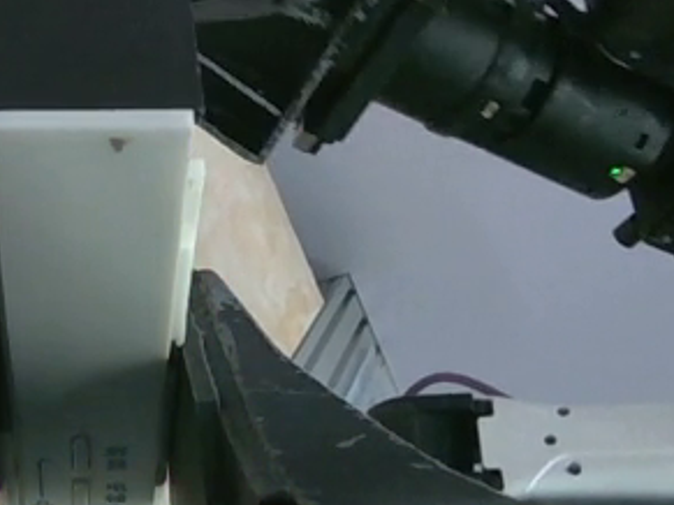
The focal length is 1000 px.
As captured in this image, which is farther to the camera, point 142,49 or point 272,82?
point 272,82

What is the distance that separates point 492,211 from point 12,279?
2.690 feet

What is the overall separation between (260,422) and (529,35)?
30.6 centimetres

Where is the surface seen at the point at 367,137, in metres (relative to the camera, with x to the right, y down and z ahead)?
(0.023, -0.101, 0.897)

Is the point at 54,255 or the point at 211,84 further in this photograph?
the point at 211,84

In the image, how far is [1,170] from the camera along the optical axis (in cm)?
8.4

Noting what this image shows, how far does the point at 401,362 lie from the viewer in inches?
38.36

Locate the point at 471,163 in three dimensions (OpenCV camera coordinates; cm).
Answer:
(10.7, -7.6, 88.5)

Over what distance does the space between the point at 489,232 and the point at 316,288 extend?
0.155 m

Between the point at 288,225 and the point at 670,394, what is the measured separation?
339mm

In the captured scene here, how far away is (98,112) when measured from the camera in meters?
0.083

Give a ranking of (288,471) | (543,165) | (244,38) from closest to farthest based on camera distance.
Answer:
1. (288,471)
2. (244,38)
3. (543,165)

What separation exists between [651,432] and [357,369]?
13.73 inches

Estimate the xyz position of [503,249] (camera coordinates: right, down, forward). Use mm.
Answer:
(135, -5, 907)

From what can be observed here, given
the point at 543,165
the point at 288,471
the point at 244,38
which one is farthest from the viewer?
the point at 543,165

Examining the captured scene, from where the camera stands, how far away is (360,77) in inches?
14.21

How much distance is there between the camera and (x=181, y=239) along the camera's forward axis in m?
0.096

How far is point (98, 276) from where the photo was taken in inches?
3.82

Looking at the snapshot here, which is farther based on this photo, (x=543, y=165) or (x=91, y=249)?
(x=543, y=165)

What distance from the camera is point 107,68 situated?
0.086 meters

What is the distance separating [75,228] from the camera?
0.091m

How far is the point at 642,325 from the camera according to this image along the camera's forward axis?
2.952 feet
